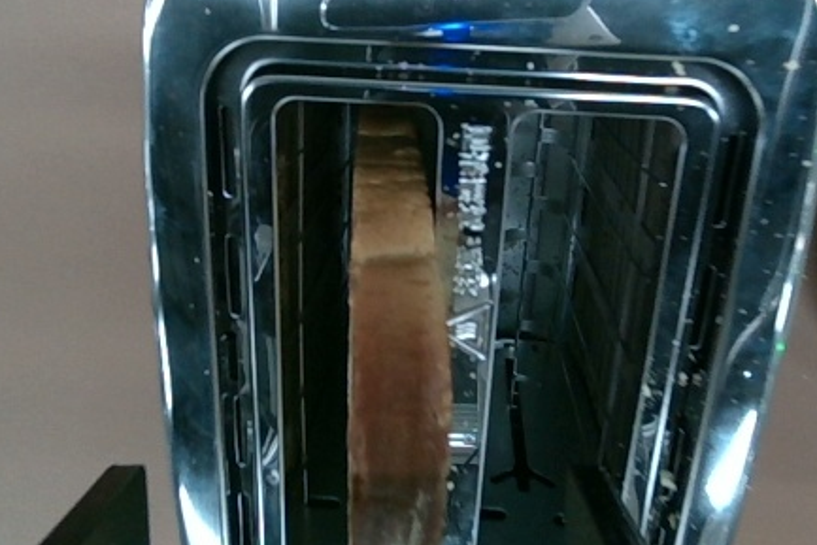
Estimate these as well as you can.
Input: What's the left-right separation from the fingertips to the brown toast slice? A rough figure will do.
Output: Maybe 1 centimeter to the right.
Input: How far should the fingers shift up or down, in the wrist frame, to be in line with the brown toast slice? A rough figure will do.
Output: Roughly 3 centimeters up.
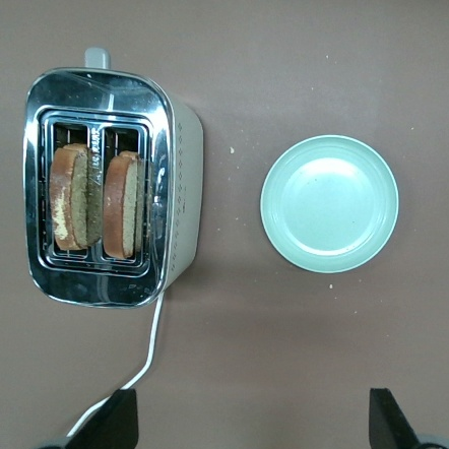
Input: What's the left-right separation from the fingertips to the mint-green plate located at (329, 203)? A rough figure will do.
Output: Maybe 8 centimeters to the right.
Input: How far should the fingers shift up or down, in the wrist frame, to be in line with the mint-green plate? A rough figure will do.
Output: Roughly 9 centimeters up.
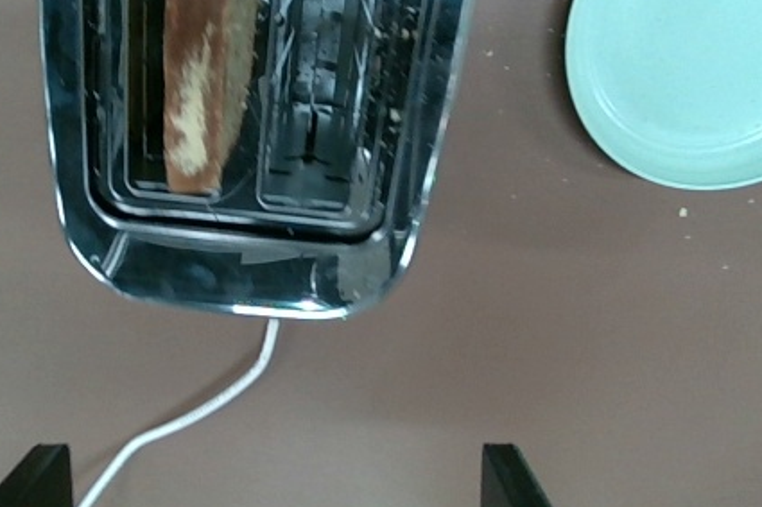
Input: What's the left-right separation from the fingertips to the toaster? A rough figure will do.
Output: Maybe 1 centimeter to the left.
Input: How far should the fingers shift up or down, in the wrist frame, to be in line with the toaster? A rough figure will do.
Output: Roughly 12 centimeters up.
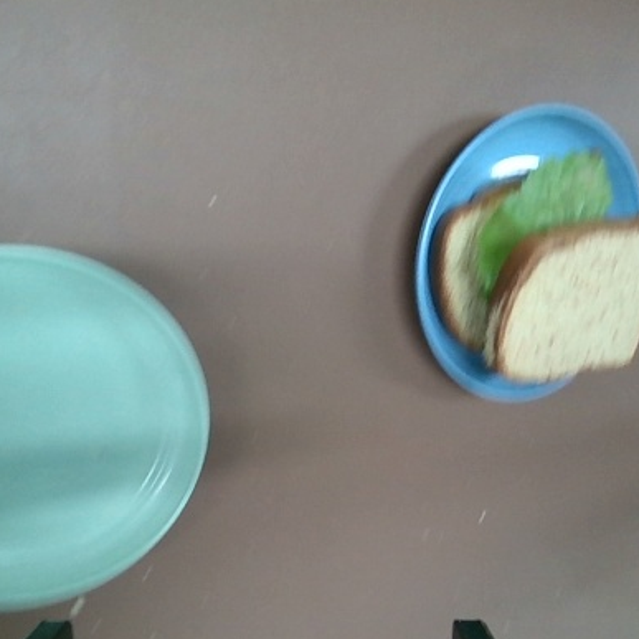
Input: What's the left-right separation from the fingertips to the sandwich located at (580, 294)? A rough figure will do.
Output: Maybe 19 centimeters to the right.
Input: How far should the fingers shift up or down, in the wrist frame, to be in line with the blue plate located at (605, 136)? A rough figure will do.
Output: Roughly 22 centimeters up.
